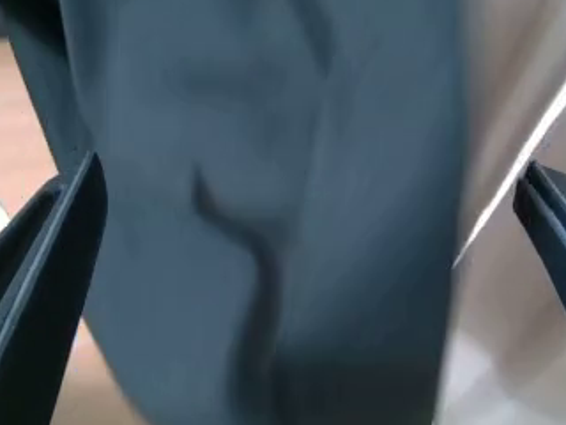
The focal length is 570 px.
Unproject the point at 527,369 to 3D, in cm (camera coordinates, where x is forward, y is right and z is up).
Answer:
(82.3, 35.1, -22.4)

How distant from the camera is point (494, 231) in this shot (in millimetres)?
824

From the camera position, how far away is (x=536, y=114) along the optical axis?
2.370ft

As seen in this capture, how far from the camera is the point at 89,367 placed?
1211 mm

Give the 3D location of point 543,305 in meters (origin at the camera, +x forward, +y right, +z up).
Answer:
(0.845, 0.383, -0.136)

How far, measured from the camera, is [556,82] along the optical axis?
689 millimetres

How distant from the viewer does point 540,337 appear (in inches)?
32.28

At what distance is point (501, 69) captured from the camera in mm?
831

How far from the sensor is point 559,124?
0.683 m

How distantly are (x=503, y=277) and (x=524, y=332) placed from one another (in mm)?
105

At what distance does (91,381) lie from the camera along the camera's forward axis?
119.9 centimetres

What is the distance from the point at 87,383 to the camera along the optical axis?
1.199m

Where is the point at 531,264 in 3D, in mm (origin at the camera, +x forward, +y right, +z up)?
(809, 350, -73)
